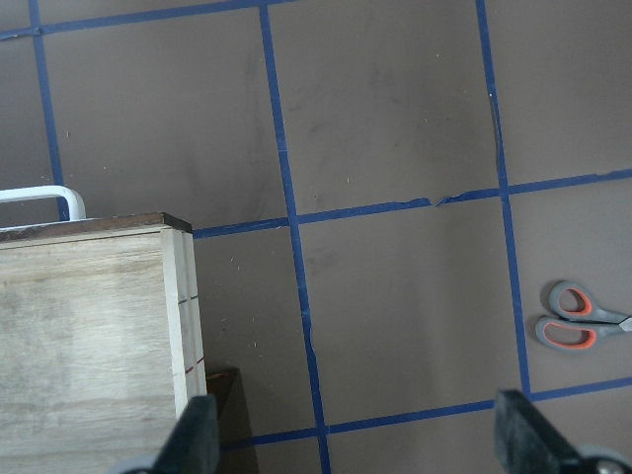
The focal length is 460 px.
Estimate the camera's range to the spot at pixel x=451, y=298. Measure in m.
Roughly 0.516 m.
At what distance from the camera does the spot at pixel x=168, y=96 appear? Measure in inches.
Maybe 19.4 in.
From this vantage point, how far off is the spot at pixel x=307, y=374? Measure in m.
Roughly 0.513 m.
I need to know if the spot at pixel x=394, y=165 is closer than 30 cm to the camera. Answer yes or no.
no
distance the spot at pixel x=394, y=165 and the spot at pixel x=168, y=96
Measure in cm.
Estimated: 25.6 cm.
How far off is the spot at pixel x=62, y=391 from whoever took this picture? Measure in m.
0.379 m, roughly.
